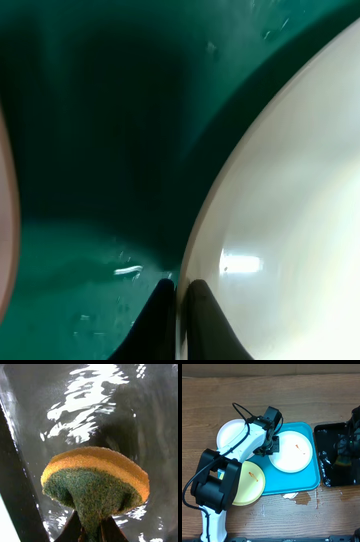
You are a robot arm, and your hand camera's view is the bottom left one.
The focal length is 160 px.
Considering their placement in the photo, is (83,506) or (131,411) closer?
(83,506)

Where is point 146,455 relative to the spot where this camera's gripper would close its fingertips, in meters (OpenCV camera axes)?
(0.057, -0.032, 0.066)

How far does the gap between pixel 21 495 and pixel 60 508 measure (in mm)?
47

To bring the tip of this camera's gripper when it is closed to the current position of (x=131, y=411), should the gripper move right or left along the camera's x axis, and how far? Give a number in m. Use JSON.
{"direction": "right", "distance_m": 0.039}

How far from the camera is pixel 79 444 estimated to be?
165mm

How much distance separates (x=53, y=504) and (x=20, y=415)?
0.105 m

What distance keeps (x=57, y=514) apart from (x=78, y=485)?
0.136m

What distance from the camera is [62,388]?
0.152 metres

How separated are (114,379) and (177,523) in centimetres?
16.6

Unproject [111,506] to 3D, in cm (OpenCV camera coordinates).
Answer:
(1.1, 2.6, 7.7)

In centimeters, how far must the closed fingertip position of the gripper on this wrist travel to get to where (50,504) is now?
10.8

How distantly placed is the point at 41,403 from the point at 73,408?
0.032m

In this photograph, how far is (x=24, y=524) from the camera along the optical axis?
0.169 metres

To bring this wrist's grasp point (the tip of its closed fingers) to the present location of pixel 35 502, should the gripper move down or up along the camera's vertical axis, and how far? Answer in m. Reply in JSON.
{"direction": "down", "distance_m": 0.024}

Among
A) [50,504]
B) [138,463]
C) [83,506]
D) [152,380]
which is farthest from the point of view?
[50,504]

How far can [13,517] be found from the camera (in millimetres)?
157

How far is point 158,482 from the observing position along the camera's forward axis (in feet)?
0.549

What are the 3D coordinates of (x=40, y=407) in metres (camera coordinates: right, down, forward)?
(-0.048, -0.045, 0.159)

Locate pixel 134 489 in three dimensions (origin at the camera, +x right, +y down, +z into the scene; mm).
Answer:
(23, 18, 79)

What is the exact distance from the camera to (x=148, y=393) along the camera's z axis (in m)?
0.145

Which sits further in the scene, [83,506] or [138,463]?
[138,463]

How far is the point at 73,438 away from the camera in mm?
164

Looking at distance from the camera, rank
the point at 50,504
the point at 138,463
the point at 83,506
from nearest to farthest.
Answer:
the point at 83,506 < the point at 138,463 < the point at 50,504

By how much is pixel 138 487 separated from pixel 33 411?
0.421 feet

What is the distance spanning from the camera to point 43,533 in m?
0.195

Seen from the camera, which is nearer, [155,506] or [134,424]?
[134,424]

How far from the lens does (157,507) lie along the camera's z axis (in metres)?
0.175
